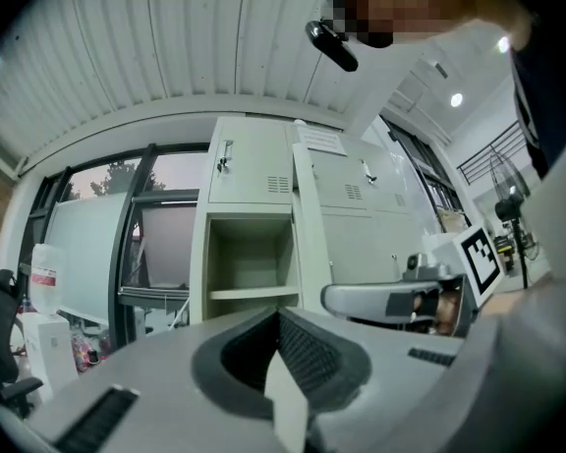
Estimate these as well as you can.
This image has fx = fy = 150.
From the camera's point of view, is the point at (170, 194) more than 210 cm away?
No.
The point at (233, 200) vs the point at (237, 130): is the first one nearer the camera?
Yes.
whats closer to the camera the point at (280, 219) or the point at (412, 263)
The point at (412, 263).
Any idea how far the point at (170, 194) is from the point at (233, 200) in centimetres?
106 cm.
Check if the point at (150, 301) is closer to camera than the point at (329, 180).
No.
